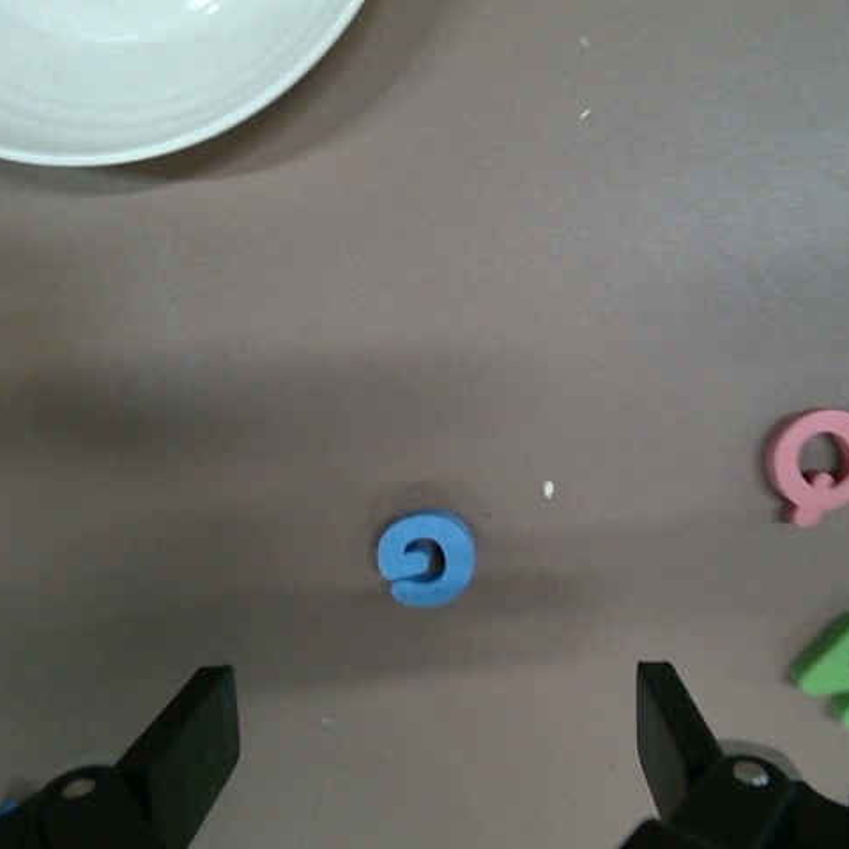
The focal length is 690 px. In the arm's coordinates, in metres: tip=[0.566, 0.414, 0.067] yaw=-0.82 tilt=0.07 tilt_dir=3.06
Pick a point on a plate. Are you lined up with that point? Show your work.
Plate: at (27, 80)
Going straight down, the gripper lands at: (455, 581)
Error right in the picture ≈ -0.118 m
Error up in the picture ≈ 0.154 m
Picture right, in the arm's axes = (cos(yaw), sin(yaw)) = (cos(-0.82), sin(-0.82)) = (0.682, -0.731)
Picture up, in the arm's axes = (-sin(yaw), cos(yaw)) = (0.731, 0.682)
Move = error right × picture right + error up × picture up = -0.118 × (0.682, -0.731) + 0.154 × (0.731, 0.682) = (0.032, 0.191) m
Goal = tip + move = (0.566, 0.414) + (0.032, 0.191) = (0.598, 0.605) m
Length of the move = √(0.032² + 0.191²) = 0.194 m
Lined up (within 0.02 m)? 0.194 ≥ 0.02, so no
